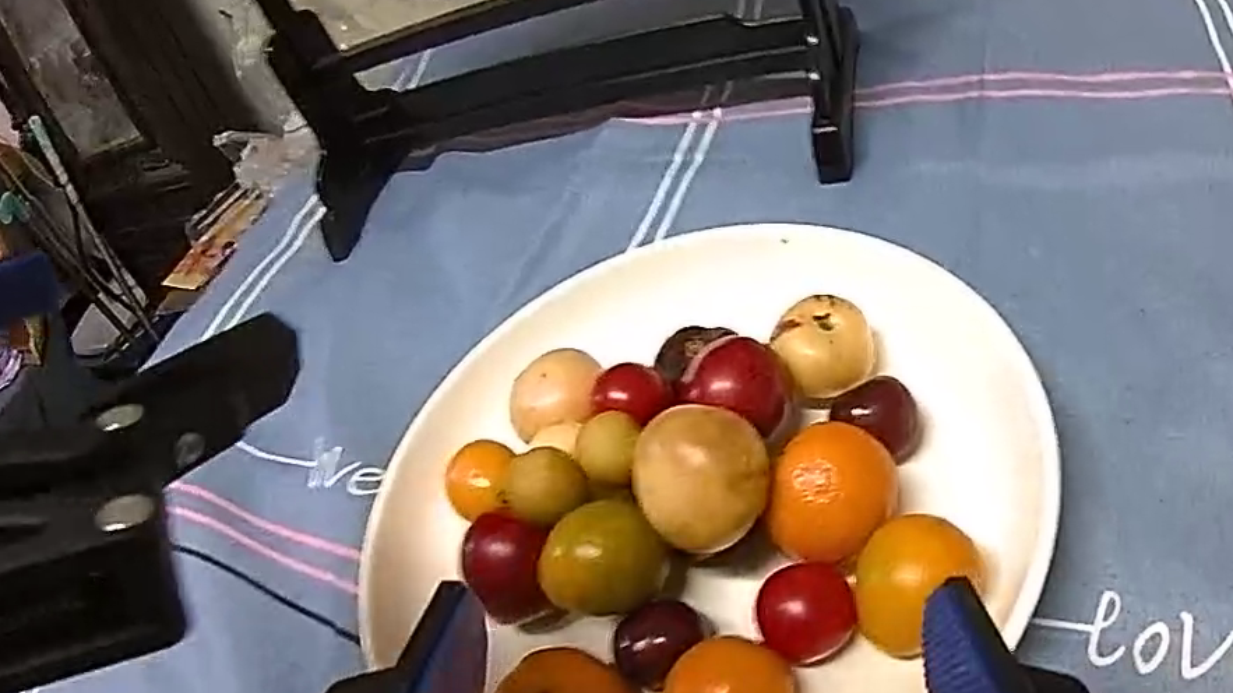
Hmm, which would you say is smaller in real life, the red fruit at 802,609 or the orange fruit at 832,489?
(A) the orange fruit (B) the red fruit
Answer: (B) the red fruit
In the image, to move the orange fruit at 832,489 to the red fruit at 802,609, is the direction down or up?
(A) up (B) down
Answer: (B) down
